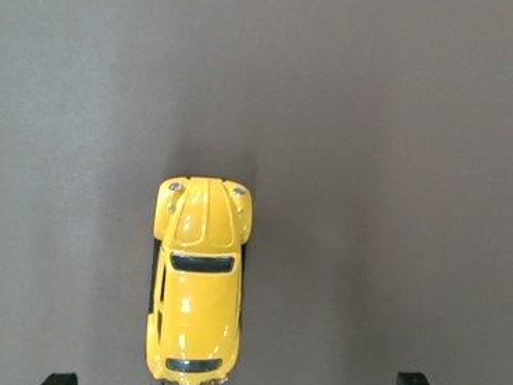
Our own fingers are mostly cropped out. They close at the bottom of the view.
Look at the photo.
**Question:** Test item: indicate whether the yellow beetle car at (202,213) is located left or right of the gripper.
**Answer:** I'd say left.

